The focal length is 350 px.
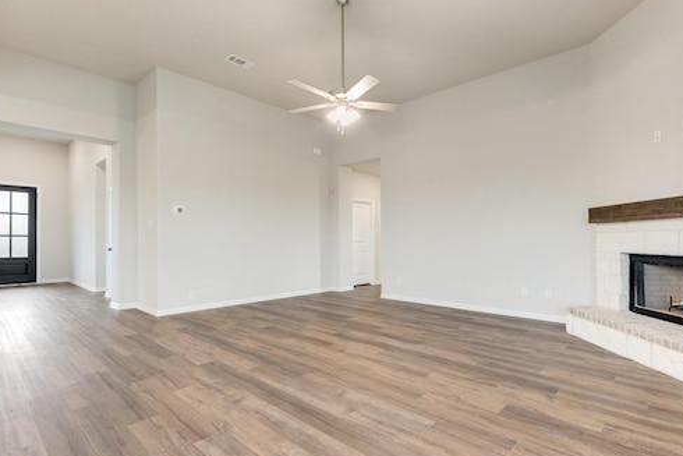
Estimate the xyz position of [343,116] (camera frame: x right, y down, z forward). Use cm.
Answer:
(4, -117, 375)

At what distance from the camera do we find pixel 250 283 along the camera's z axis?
6.16 meters

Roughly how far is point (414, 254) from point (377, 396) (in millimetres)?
3706

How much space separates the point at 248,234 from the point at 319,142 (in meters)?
2.50

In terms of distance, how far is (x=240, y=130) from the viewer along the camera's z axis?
6.13 metres

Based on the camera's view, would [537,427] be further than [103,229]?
No

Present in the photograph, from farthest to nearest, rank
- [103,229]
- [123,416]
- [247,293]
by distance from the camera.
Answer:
[103,229] → [247,293] → [123,416]

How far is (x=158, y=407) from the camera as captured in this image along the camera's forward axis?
2392 millimetres

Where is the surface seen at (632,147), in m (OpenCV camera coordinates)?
(3.06, -0.85, 3.45)

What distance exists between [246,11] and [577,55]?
12.9 feet

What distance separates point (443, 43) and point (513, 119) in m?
1.45

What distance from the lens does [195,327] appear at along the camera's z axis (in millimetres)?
4504

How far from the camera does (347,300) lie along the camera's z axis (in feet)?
20.5

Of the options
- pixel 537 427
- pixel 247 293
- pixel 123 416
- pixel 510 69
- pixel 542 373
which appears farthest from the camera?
pixel 247 293

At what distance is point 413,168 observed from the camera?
5983mm

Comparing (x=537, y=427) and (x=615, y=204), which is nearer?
(x=537, y=427)

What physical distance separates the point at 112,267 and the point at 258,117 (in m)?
3.51

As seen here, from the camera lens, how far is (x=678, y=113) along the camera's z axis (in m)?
2.95

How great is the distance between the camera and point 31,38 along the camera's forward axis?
4.58 metres

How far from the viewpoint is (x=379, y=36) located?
4.16 metres

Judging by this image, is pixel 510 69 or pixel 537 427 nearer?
pixel 537 427

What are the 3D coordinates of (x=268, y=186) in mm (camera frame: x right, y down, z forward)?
(-1294, -747, 6522)

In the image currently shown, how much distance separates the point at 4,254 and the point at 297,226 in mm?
7368
